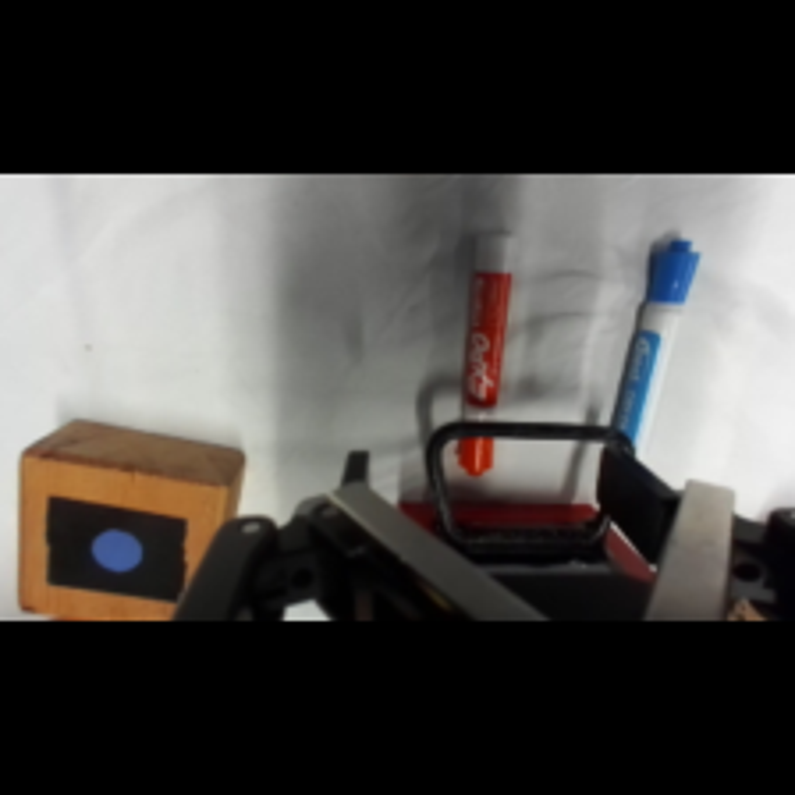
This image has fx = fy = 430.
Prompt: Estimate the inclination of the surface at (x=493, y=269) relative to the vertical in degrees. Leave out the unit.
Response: 77

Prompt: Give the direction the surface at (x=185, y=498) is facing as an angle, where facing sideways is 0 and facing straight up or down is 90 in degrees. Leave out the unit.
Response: 89

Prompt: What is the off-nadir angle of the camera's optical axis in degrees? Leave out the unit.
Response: 17

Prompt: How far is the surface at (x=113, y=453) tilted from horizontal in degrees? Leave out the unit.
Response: 86

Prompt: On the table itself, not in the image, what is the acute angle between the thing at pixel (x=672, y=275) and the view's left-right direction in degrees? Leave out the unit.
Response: 84

